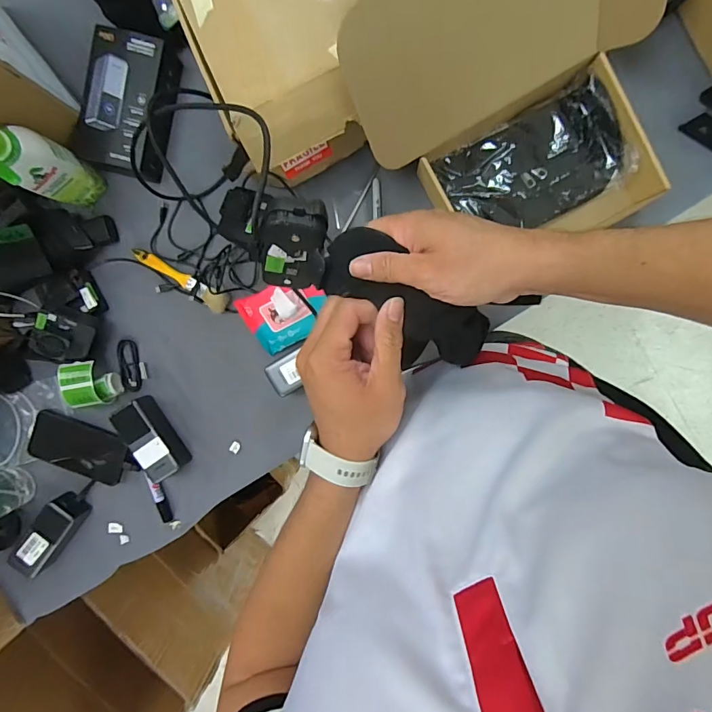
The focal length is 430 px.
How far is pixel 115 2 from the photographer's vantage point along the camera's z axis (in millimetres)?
595

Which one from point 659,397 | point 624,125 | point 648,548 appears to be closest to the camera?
point 648,548

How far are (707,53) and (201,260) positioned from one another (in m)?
0.773

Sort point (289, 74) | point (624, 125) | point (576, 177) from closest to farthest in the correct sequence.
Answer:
point (289, 74) < point (624, 125) < point (576, 177)

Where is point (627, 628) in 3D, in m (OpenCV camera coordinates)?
(0.105, 0.105, 0.166)

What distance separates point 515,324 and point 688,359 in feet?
1.917

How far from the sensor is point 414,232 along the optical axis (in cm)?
30.4

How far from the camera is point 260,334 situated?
2.171 ft

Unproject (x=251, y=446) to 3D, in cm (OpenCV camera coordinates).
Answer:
(-18.4, 15.9, 75.6)

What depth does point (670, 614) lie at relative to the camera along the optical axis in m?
0.163

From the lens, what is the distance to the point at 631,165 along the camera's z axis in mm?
582

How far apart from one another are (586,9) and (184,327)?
68.6 centimetres

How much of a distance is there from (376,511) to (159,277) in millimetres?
544

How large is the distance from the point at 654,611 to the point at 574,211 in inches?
23.69

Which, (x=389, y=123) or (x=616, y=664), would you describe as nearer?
(x=616, y=664)

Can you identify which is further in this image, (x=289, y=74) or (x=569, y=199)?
(x=569, y=199)

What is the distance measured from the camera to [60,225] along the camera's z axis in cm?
63.3

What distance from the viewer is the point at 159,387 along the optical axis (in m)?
0.697

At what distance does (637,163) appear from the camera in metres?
0.575

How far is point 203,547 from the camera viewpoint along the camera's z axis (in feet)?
4.067

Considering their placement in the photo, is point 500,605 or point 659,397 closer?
point 500,605

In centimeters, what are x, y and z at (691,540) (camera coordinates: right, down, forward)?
(14.1, 7.7, 18.0)

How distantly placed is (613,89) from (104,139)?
0.690m
